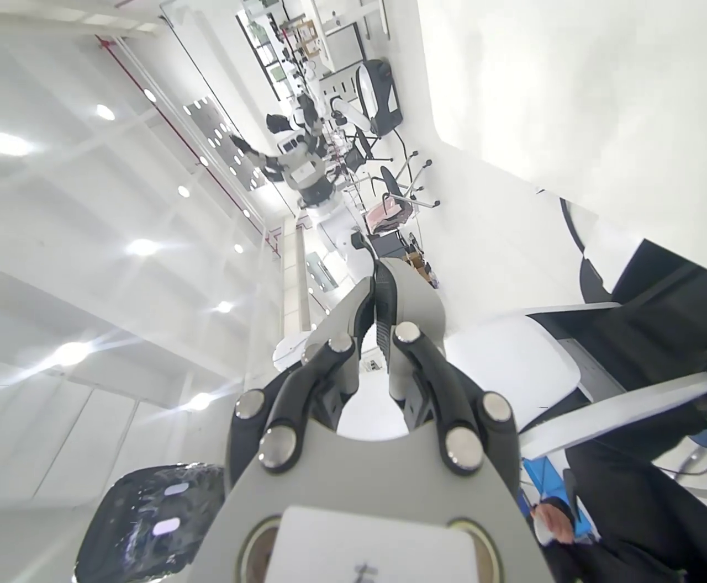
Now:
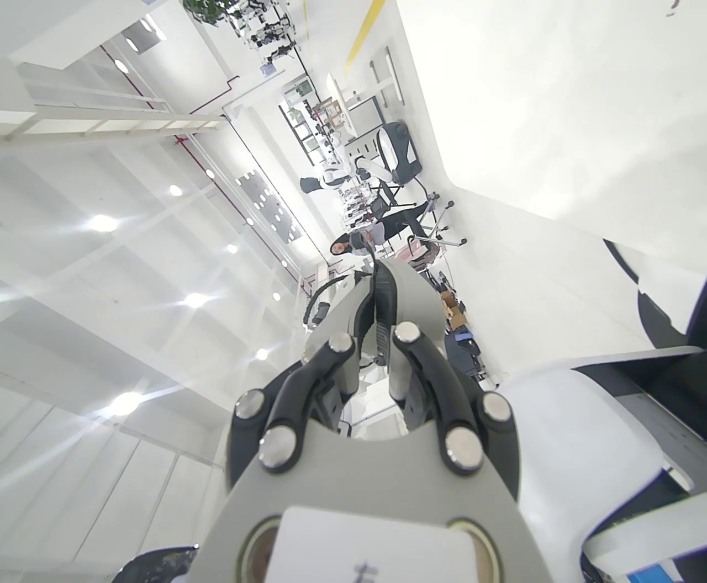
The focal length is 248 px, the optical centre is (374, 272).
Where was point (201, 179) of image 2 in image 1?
[139, 102]
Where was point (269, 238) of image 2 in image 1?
[227, 183]
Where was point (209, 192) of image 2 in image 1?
[151, 119]
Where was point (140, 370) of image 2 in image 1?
[85, 320]
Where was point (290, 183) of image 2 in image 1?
[252, 119]
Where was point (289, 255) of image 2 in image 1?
[252, 204]
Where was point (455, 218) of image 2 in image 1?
[432, 179]
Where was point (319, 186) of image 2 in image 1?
[288, 127]
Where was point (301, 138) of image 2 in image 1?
[265, 63]
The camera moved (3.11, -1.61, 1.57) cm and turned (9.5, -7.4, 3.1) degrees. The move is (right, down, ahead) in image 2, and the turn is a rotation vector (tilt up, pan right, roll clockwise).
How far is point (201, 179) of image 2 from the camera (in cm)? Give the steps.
Match in image 1: (139, 102)
Lens distortion: small
Corrected for the turn = (139, 102) rotated by (-9.5, 7.4, -3.1) degrees = (203, 179)
Shift in x = 203 - 201 = 2 px, too small to triangulate
Estimated depth ~ 645.1 cm
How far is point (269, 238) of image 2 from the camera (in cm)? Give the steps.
Match in image 1: (227, 183)
Lens distortion: small
Corrected for the turn = (227, 183) rotated by (-9.5, 7.4, -3.1) degrees = (269, 238)
Shift in x = 269 - 269 = 0 px, too small to triangulate
Estimated depth ~ 740.8 cm
